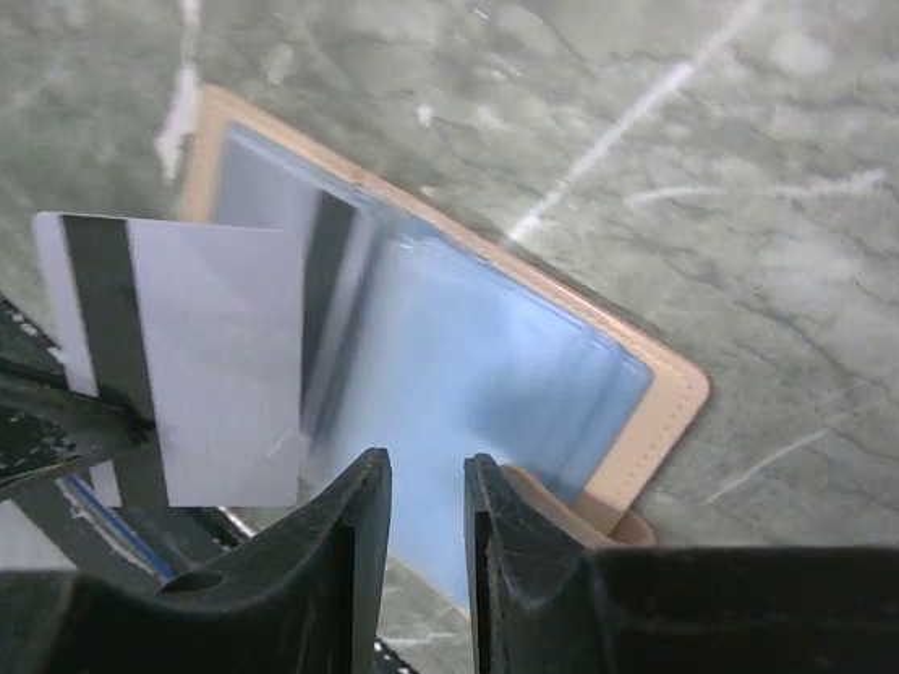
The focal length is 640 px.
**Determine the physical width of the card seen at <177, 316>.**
55mm or so.

